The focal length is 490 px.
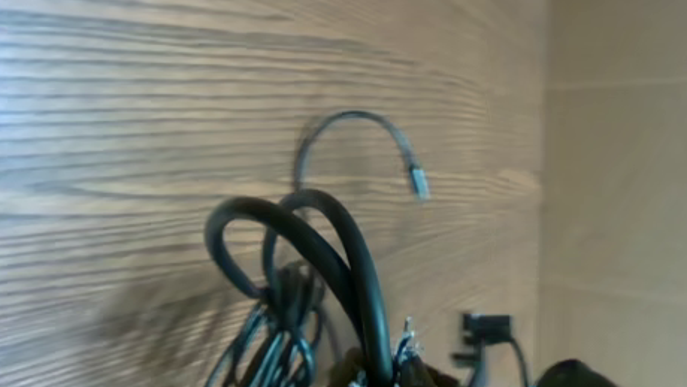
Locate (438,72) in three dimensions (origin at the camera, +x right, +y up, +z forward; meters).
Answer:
(0.111, 0.142, 0.562)

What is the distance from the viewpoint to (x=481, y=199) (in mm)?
680

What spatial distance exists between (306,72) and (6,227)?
0.227 m

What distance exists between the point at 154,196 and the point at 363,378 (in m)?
0.242

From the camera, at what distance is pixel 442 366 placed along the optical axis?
602 millimetres

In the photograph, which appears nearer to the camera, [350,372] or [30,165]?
[350,372]

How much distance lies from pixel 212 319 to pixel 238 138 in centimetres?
12.2

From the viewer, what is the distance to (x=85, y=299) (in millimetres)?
265

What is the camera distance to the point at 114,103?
27.3 centimetres

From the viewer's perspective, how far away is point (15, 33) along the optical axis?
23.7 cm

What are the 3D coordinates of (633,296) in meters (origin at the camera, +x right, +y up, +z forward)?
(0.520, -0.185, 0.816)

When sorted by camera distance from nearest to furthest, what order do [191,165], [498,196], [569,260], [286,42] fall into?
1. [191,165]
2. [286,42]
3. [498,196]
4. [569,260]

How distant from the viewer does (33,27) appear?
24.3 centimetres

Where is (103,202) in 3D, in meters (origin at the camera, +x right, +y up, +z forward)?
(-0.127, -0.005, 0.271)

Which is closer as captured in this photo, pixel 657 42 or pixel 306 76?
pixel 306 76

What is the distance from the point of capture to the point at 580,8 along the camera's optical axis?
33.44 inches

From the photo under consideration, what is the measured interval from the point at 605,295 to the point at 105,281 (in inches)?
33.42

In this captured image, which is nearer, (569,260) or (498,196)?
(498,196)

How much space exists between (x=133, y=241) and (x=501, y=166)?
58.1cm

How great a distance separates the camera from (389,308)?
497 millimetres

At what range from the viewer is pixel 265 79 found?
0.356 metres

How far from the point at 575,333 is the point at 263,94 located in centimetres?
80.1

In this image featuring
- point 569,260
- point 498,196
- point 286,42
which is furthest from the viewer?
point 569,260
